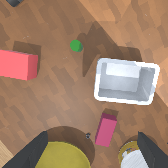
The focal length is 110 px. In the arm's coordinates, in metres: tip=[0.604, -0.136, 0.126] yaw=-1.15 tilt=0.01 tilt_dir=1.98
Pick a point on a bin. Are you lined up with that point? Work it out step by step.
Bin: at (125, 81)
Spot straight below the gripper: (93, 100)
Offset right in the image ≈ 0.065 m
Offset up in the image ≈ 0.044 m
Image right, in the arm's axes = (cos(yaw), sin(yaw)) = (cos(-1.15), sin(-1.15)) = (0.408, -0.913)
Image up, in the arm's axes = (-sin(yaw), cos(yaw)) = (0.913, 0.408)
Move = offset right × image right + offset up × image up = 0.065 × (0.408, -0.913) + 0.044 × (0.913, 0.408) = (0.067, -0.041) m
Target = tip + move = (0.604, -0.136) + (0.067, -0.041) = (0.671, -0.177) m
Length of the move = √(0.067² + (-0.041)²) = 0.079 m
Lined up (within 0.02 m)? 0.079 ≥ 0.02, so no
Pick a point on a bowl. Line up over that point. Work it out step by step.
Bowl: at (62, 156)
Spot straight below the gripper: (93, 100)
Offset right in the image ≈ -0.072 m
Offset up in the image ≈ -0.142 m
Image right, in the arm's axes = (cos(yaw), sin(yaw)) = (cos(-1.15), sin(-1.15)) = (0.408, -0.913)
Image up, in the arm's axes = (-sin(yaw), cos(yaw)) = (0.913, 0.408)
Move = offset right × image right + offset up × image up = -0.072 × (0.408, -0.913) + (-0.142) × (0.913, 0.408) = (-0.159, 0.008) m
Target = tip + move = (0.604, -0.136) + (-0.159, 0.008) = (0.445, -0.128) m
Length of the move = √((-0.159)² + 0.008²) = 0.159 m
Lined up already (within 0.02 m)? 0.159 ≥ 0.02, so no
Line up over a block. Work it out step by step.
Block: at (105, 130)
Spot straight below the gripper: (93, 100)
Offset right in the image ≈ 0.025 m
Offset up in the image ≈ -0.055 m
Image right, in the arm's axes = (cos(yaw), sin(yaw)) = (cos(-1.15), sin(-1.15)) = (0.408, -0.913)
Image up, in the arm's axes = (-sin(yaw), cos(yaw)) = (0.913, 0.408)
Move = offset right × image right + offset up × image up = 0.025 × (0.408, -0.913) + (-0.055) × (0.913, 0.408) = (-0.040, -0.045) m
Target = tip + move = (0.604, -0.136) + (-0.040, -0.045) = (0.564, -0.181) m
Length of the move = √((-0.040)² + (-0.045)²) = 0.060 m
Lined up already (within 0.02 m)? 0.060 ≥ 0.02, so no
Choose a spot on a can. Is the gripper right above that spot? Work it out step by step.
Can: at (131, 156)
Spot straight below the gripper: (93, 100)
Offset right in the image ≈ 0.081 m
Offset up in the image ≈ -0.108 m
Image right, in the arm's axes = (cos(yaw), sin(yaw)) = (cos(-1.15), sin(-1.15)) = (0.408, -0.913)
Image up, in the arm's axes = (-sin(yaw), cos(yaw)) = (0.913, 0.408)
Move = offset right × image right + offset up × image up = 0.081 × (0.408, -0.913) + (-0.108) × (0.913, 0.408) = (-0.066, -0.118) m
Target = tip + move = (0.604, -0.136) + (-0.066, -0.118) = (0.538, -0.254) m
Length of the move = √((-0.066)² + (-0.118)²) = 0.135 m
Lined up (within 0.02 m)? 0.135 ≥ 0.02, so no
